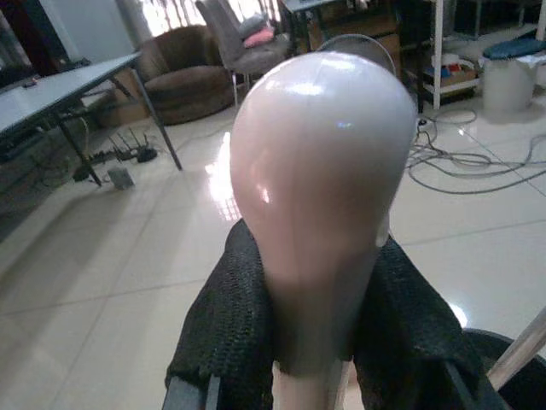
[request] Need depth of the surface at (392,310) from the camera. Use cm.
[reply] 6.1
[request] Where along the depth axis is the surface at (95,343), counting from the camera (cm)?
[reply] 102.3
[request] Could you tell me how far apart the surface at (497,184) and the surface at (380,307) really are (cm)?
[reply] 129.3
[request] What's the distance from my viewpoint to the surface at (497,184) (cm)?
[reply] 113.9
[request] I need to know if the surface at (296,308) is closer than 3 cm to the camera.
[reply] nope
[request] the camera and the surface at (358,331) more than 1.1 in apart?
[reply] yep
